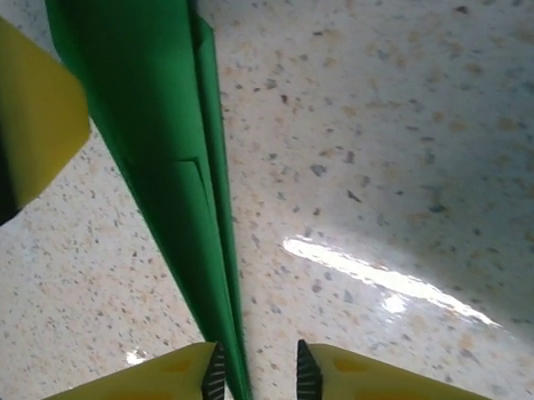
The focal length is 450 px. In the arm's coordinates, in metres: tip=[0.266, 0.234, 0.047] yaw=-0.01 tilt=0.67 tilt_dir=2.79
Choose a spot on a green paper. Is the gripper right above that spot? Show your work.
Green paper: pixel (129, 34)
Where the gripper would land: (346, 294)
Gap right in the picture ≈ -0.078 m
Gap up in the picture ≈ 0.073 m
Picture right, in the arm's axes = (cos(yaw), sin(yaw)) = (cos(-0.01), sin(-0.01)) = (1.000, -0.010)
Picture up, in the arm's axes = (-sin(yaw), cos(yaw)) = (0.010, 1.000)
Move = gap right × picture right + gap up × picture up = -0.078 × (1.000, -0.010) + 0.073 × (0.010, 1.000) = (-0.077, 0.074) m
Goal = tip + move = (0.266, 0.234) + (-0.077, 0.074) = (0.189, 0.308) m
Length of the move = √((-0.077)² + 0.074²) = 0.107 m
Lined up (within 0.02 m)? 0.107 ≥ 0.02, so no
